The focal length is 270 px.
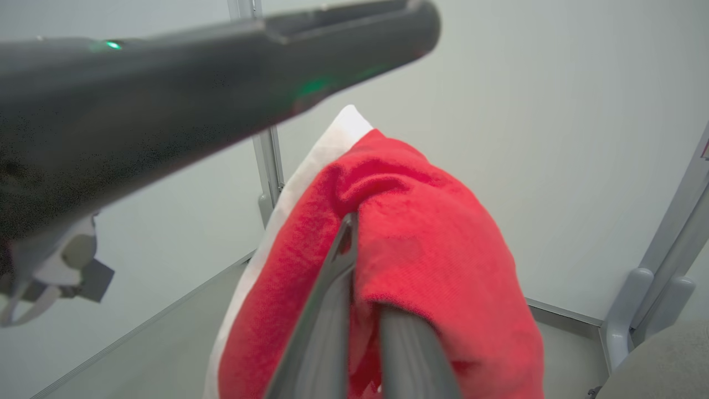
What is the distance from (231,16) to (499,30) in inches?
23.57

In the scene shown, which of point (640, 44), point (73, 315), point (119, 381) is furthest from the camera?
point (119, 381)

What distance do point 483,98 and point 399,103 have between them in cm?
18.4

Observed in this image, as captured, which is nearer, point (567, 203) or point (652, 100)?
point (652, 100)

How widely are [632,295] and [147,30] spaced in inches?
43.70

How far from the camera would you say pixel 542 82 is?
0.494m

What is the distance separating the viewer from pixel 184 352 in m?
0.648

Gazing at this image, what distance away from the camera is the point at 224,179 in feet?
2.368

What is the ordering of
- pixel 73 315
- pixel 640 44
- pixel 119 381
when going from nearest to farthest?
pixel 640 44, pixel 73 315, pixel 119 381

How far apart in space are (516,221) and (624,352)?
329 millimetres

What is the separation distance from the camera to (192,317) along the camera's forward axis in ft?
2.441

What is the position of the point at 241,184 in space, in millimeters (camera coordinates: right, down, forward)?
(-319, -42, 772)

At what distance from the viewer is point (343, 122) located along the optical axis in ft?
0.430

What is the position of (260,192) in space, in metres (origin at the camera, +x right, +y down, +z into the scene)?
(-0.289, -0.021, 0.835)

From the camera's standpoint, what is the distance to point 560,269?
23.49 inches

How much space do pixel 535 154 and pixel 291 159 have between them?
666 millimetres

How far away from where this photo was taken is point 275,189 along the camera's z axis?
945mm

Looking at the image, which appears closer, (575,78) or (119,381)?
(575,78)

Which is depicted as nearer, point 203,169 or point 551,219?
point 551,219

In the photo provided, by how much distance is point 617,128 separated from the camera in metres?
0.463

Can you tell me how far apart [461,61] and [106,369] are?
1.051 metres

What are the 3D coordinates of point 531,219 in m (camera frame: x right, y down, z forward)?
(0.392, 0.045, 0.591)

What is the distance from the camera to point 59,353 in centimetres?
48.8
